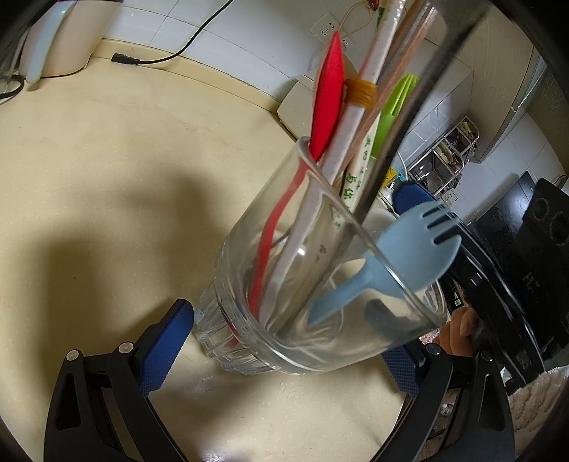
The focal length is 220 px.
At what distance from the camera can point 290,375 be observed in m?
0.132

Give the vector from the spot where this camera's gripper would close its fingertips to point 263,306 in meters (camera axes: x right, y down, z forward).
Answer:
(-0.005, -0.014, -0.065)

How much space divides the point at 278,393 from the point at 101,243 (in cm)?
14.7

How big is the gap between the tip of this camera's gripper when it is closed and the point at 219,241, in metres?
0.070

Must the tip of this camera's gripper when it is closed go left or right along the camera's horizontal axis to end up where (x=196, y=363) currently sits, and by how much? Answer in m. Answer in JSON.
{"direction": "left", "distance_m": 0.045}

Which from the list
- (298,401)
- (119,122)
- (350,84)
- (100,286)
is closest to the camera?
(350,84)

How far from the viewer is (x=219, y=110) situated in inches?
13.86

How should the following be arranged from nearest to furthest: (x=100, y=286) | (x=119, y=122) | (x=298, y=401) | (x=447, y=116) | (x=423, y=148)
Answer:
(x=100, y=286)
(x=298, y=401)
(x=119, y=122)
(x=447, y=116)
(x=423, y=148)

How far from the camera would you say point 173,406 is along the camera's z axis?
7.6cm

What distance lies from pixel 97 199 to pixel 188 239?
7.8 cm

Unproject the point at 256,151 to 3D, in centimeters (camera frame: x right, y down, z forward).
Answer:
(-3.5, -14.3, 33.0)

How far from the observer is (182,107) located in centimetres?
27.2

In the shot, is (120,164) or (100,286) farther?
(120,164)

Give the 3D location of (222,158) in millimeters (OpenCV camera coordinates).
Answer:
(-69, -101, 251)

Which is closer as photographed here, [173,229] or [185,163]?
[173,229]

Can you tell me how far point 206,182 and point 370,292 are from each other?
19.4 cm

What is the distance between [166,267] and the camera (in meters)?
0.126

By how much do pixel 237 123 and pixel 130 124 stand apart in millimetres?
220

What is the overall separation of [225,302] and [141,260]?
0.266 feet

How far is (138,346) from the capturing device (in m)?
0.067

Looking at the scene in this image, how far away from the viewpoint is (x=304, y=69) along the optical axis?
50.5 cm

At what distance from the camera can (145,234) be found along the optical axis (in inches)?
5.04

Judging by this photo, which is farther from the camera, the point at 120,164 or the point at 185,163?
the point at 185,163

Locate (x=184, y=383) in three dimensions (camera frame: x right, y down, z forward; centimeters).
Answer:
(-5.0, 7.5, 8.9)

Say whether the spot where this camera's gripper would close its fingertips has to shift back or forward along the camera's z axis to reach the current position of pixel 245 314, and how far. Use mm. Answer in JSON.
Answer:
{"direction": "back", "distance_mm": 64}

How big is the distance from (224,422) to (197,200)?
0.170 metres

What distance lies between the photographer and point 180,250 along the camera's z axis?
0.141 metres
